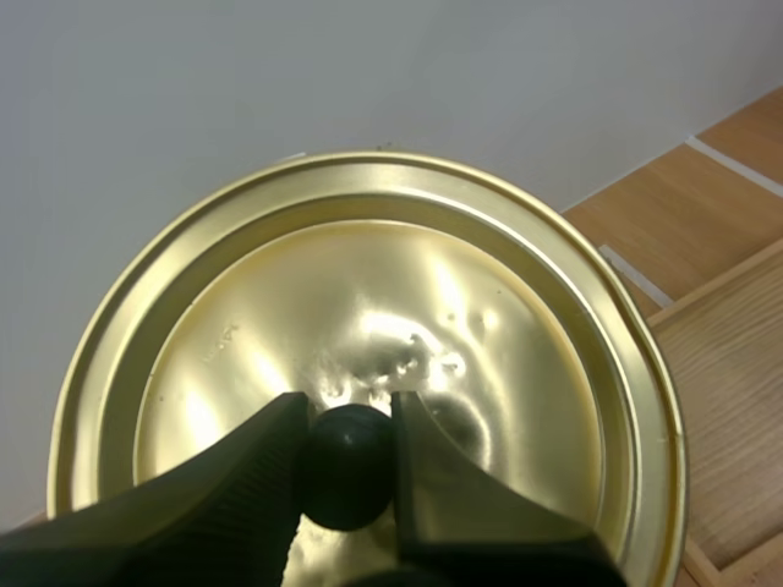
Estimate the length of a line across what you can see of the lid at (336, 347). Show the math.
Real span ≈ 16.3 cm
Edge pixels: (93, 318), (670, 387)
Span in the image = sqrt((670 - 93)^2 + (387 - 318)^2) = 581 px
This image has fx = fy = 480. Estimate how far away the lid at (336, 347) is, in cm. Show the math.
Distance = focal length * real span / span in the image = 480 * 16.3 / 581 = 13.5 cm
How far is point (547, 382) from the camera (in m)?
0.141
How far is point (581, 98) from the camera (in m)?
0.393
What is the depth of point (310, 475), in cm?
11.2
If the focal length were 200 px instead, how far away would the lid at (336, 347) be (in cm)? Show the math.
Distance = focal length * real span / span in the image = 200 * 16.3 / 581 = 5.6 cm
